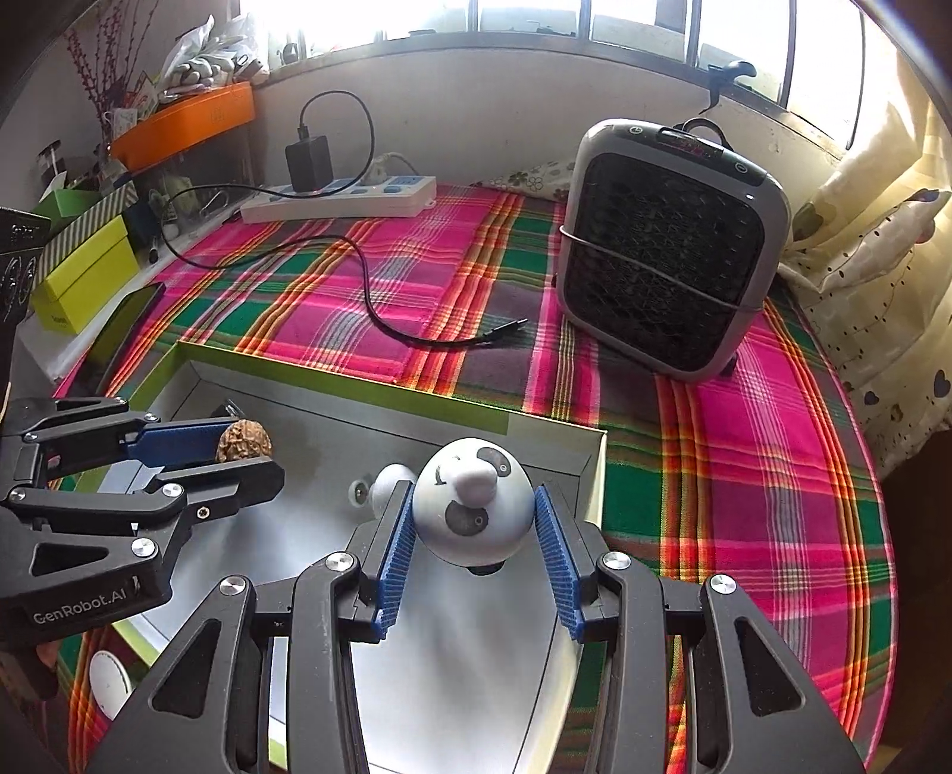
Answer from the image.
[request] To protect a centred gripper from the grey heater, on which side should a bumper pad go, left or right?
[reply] Right.
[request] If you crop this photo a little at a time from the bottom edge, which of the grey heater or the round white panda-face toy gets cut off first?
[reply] The round white panda-face toy.
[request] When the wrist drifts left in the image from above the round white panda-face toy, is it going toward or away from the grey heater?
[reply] Away from.
